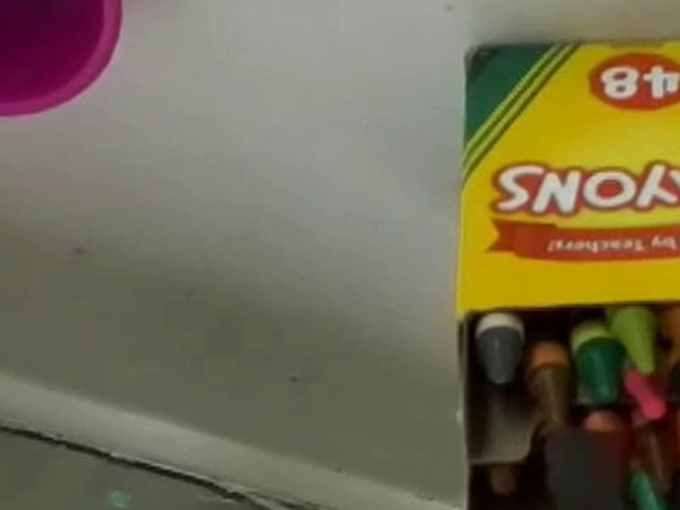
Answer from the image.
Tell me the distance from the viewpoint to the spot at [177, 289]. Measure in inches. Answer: approximately 13.2in
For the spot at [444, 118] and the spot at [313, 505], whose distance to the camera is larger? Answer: the spot at [313, 505]
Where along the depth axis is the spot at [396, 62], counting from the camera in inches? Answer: approximately 11.1in
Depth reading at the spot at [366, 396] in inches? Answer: approximately 14.0in
